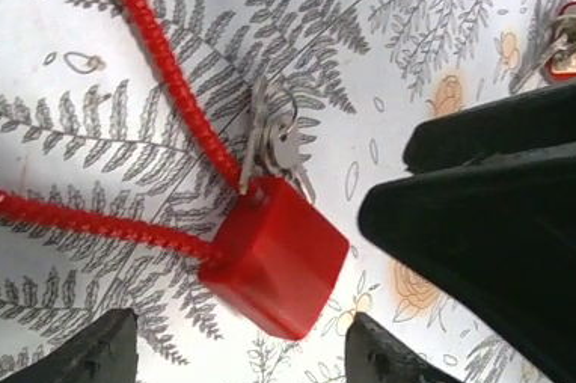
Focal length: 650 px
the square block at pixel x=272, y=278 measured width: 3.5 centimeters.
sensor-to-square block at pixel x=272, y=278 distance: 16.6 centimeters.
